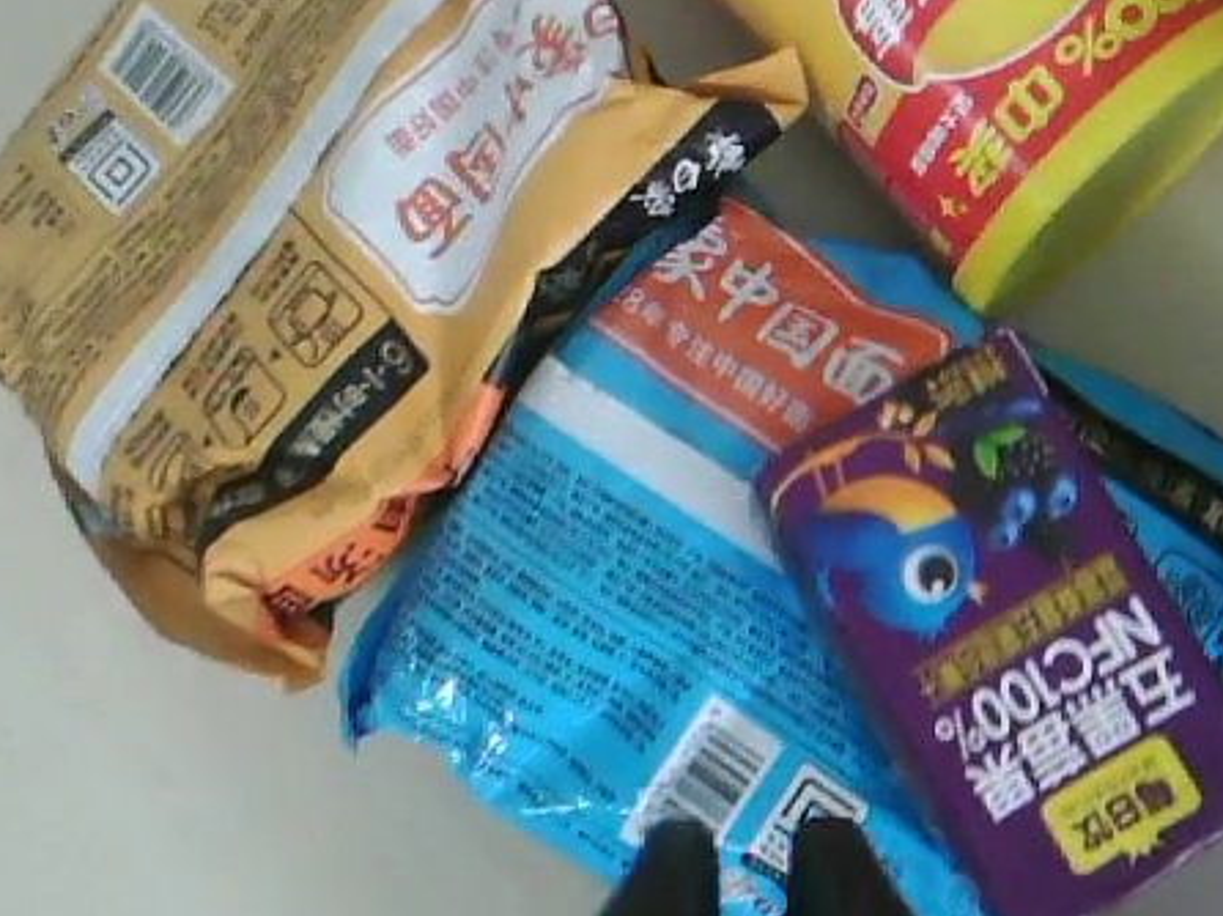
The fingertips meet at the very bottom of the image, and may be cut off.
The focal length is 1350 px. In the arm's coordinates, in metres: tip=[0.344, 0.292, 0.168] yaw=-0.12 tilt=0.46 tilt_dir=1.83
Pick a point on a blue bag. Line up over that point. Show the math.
Blue bag: at (599, 665)
Spot straight below the gripper: (864, 779)
Gap right in the picture ≈ -0.050 m
Gap up in the picture ≈ 0.019 m
Picture right, in the arm's axes = (cos(yaw), sin(yaw)) = (cos(-0.12), sin(-0.12)) = (0.993, -0.120)
Picture up, in the arm's axes = (-sin(yaw), cos(yaw)) = (0.120, 0.993)
Move = gap right * picture right + gap up * picture up = -0.050 * (0.993, -0.120) + 0.019 * (0.120, 0.993) = (-0.047, 0.025) m
New position = tip + move = (0.344, 0.292) + (-0.047, 0.025) = (0.297, 0.317) m
Length of the move = sqrt((-0.047)^2 + 0.025^2) = 0.053 m
Lined up before moving (within 0.02 m)? 0.053 >= 0.02, so no
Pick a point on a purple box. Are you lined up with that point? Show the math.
Purple box: at (1015, 626)
Spot straight below the gripper: (864, 779)
Gap right in the picture ≈ 0.026 m
Gap up in the picture ≈ 0.026 m
Picture right, in the arm's axes = (cos(yaw), sin(yaw)) = (cos(-0.12), sin(-0.12)) = (0.993, -0.120)
Picture up, in the arm's axes = (-sin(yaw), cos(yaw)) = (0.120, 0.993)
Move = gap right * picture right + gap up * picture up = 0.026 * (0.993, -0.120) + 0.026 * (0.120, 0.993) = (0.029, 0.023) m
New position = tip + move = (0.344, 0.292) + (0.029, 0.023) = (0.373, 0.315) m
Length of the move = sqrt(0.029^2 + 0.023^2) = 0.037 m
Lined up (within 0.02 m)? 0.037 >= 0.02, so no
